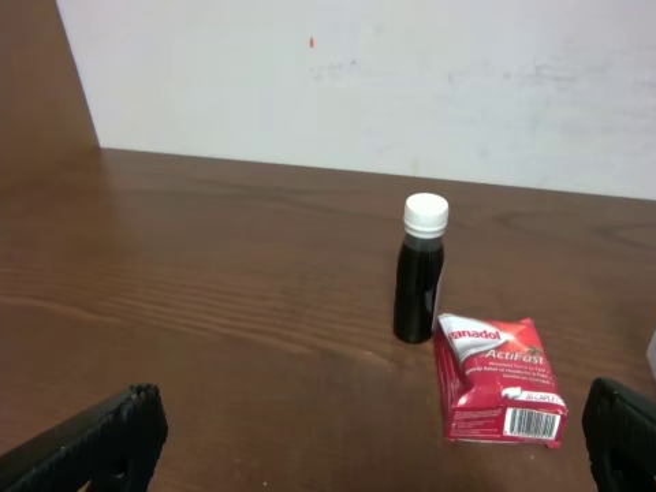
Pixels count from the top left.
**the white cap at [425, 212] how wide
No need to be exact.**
Around 3 cm, I'd say.

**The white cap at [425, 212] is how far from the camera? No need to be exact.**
Somewhere near 30 cm.

